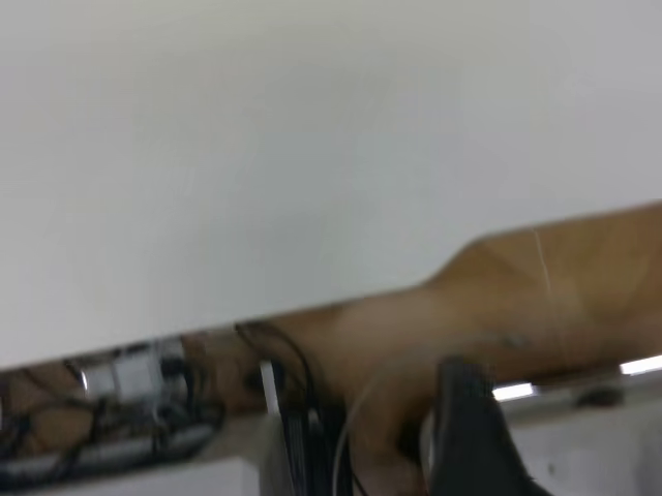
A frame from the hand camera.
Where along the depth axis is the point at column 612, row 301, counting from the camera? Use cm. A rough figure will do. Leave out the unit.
92
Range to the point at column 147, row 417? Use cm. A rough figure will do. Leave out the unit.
84
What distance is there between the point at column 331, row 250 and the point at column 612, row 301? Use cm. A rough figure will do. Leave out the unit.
64
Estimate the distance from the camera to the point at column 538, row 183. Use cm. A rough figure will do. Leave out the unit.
43
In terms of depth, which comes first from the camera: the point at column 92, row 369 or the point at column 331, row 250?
point at column 331, row 250
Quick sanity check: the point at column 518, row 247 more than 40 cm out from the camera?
Yes
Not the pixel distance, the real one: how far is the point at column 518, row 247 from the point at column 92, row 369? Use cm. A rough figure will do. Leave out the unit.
61
